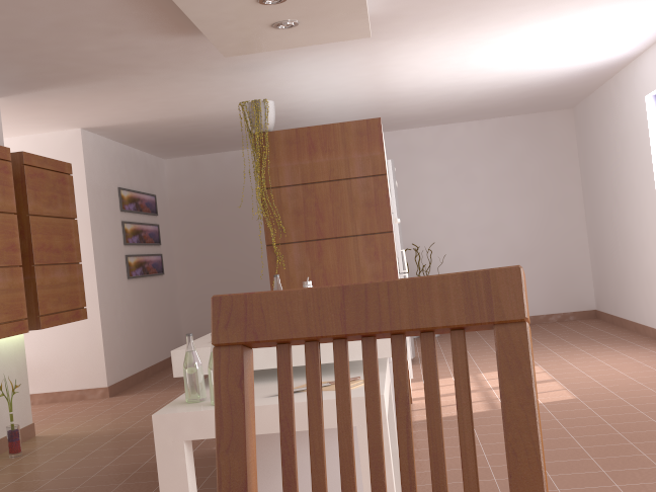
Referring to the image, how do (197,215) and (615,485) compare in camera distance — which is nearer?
(615,485)

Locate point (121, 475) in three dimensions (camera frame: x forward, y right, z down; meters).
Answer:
(4.92, -1.14, 1.27)

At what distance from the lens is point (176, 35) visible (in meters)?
5.36

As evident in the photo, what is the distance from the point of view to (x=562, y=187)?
35.5ft

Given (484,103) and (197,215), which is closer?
(484,103)

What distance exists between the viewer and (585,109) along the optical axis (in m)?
10.1

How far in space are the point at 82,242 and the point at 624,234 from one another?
5270 mm

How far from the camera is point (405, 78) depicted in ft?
25.0

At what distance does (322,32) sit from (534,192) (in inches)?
245

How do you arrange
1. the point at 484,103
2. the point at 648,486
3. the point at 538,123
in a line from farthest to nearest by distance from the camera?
1. the point at 538,123
2. the point at 484,103
3. the point at 648,486

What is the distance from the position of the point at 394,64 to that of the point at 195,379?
14.7 feet

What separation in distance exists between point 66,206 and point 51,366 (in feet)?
7.32

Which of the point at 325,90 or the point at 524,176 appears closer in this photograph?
the point at 325,90

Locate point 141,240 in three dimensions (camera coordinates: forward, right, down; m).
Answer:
(9.75, -2.05, -0.06)

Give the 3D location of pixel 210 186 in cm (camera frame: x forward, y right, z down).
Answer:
(1114, -147, -74)

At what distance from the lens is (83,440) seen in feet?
20.0

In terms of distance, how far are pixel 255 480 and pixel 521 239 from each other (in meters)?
10.2

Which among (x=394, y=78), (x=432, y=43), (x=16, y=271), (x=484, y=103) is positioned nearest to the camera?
(x=16, y=271)

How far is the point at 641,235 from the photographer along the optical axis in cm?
842

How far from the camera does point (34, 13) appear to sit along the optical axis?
15.0ft

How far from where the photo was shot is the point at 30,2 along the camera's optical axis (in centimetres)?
440

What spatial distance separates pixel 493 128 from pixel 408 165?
3.62 feet

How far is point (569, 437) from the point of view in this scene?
15.6ft
